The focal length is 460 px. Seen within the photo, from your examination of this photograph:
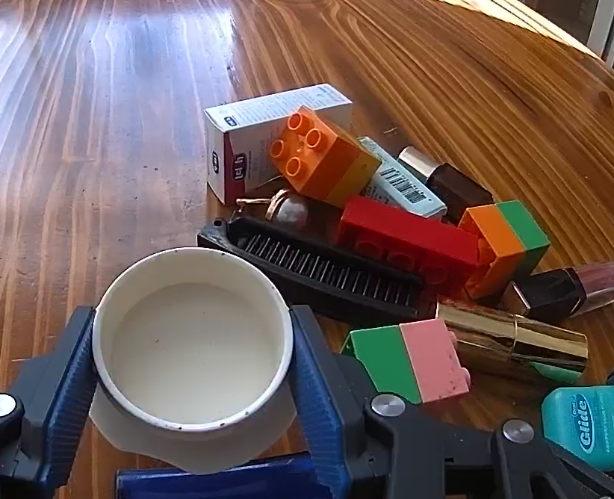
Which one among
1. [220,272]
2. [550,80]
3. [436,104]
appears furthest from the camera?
[550,80]

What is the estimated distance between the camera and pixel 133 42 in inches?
14.16

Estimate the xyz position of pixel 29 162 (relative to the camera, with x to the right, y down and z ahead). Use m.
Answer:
(-0.166, -0.051, 0.237)

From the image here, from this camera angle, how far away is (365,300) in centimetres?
19.0

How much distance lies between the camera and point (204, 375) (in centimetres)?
11.5

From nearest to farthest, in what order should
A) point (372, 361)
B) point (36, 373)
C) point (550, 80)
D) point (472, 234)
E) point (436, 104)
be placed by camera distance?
1. point (36, 373)
2. point (372, 361)
3. point (472, 234)
4. point (436, 104)
5. point (550, 80)

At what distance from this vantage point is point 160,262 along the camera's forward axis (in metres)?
0.12

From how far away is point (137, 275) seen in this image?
0.12m

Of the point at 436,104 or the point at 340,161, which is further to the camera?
the point at 436,104

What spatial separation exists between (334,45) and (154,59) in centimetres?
16.4

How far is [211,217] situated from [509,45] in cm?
44.4

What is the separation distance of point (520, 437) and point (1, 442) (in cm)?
9.4

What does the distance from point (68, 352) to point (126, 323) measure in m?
0.03

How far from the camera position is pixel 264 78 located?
13.10 inches

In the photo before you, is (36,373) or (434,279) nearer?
(36,373)

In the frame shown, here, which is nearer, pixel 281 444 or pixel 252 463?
pixel 252 463

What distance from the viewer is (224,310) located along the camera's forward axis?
0.408 feet

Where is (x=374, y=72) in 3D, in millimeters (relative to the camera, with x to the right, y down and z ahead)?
(62, -144, 363)

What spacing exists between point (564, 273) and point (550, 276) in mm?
10

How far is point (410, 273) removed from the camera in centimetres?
20.1

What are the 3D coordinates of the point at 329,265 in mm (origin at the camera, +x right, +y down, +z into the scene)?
(10, 7, 201)

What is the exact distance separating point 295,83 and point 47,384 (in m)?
0.30

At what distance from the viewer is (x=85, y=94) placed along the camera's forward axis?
0.29m
